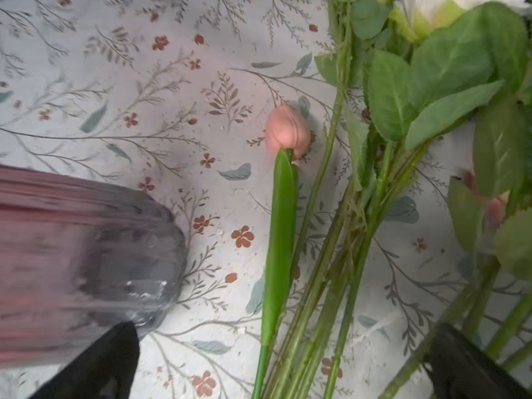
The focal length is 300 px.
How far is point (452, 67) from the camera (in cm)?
16.7
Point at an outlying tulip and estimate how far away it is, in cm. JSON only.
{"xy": [286, 131], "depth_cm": 22.1}
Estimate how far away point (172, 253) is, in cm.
21.4
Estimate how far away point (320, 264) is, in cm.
20.7
